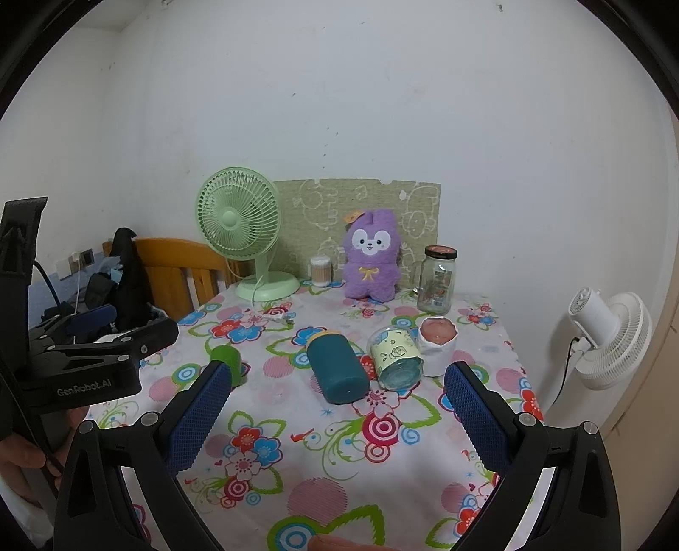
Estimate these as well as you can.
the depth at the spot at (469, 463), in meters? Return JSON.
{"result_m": 0.22}
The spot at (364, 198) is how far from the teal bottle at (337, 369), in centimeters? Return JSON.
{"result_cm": 46}
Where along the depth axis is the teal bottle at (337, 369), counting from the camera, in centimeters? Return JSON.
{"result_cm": 32}
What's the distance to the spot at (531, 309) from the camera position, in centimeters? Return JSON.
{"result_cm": 61}
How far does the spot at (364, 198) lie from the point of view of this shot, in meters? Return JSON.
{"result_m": 0.64}
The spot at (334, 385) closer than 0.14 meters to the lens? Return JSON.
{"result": false}
